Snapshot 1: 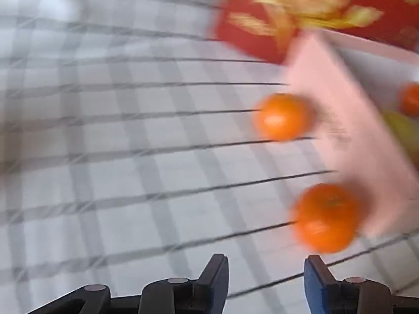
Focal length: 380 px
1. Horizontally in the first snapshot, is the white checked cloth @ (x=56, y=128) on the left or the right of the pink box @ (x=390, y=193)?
left
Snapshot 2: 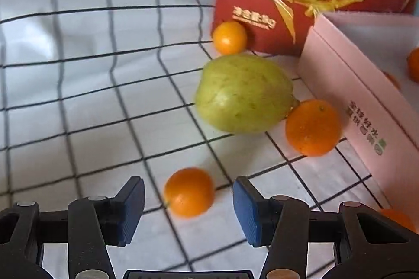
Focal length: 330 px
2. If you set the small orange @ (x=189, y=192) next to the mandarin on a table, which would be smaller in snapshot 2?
small orange
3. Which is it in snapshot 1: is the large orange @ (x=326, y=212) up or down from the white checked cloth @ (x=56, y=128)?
down
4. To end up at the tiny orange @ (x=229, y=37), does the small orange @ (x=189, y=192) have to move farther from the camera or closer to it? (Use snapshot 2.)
farther
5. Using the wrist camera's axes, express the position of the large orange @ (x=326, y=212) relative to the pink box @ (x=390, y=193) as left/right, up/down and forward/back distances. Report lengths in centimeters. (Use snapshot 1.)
left 5.2, then down 1.0, then back 2.7
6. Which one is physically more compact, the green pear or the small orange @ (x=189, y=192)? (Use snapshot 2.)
small orange
